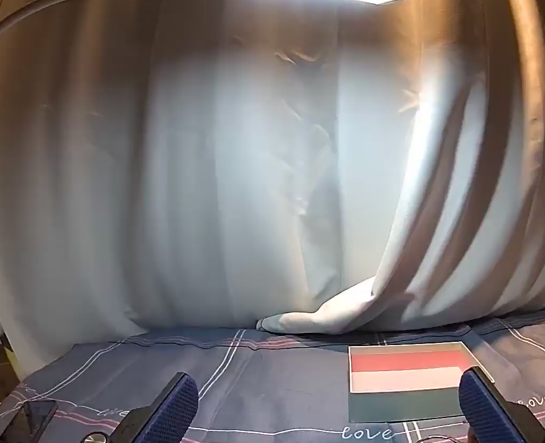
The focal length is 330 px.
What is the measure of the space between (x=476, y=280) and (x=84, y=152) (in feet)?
2.819

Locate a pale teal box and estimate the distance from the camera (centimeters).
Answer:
[409, 381], 43.7 centimeters

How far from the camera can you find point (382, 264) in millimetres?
523

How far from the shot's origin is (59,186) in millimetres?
596

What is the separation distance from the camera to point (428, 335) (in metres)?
0.595

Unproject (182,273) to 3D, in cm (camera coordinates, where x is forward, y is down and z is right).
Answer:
(69.6, 10.9, -19.9)

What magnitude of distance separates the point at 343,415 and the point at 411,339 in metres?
0.291

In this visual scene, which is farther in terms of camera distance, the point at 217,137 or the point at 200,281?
the point at 200,281

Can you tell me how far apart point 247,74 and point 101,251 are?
0.482 metres

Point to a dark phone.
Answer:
[34, 418]

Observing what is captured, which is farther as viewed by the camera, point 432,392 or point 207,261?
point 207,261

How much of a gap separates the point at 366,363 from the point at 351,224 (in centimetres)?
26.2

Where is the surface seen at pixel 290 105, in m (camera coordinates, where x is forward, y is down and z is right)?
(0.634, -0.237, 0.029)

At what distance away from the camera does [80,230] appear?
63.5 cm

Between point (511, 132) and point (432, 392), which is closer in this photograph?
point (432, 392)

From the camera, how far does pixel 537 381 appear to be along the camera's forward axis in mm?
334

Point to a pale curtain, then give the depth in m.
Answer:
(276, 187), 0.645 m

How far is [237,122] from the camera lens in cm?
59.2

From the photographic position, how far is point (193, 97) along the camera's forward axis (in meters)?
0.575

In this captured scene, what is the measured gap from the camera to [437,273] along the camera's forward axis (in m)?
0.549
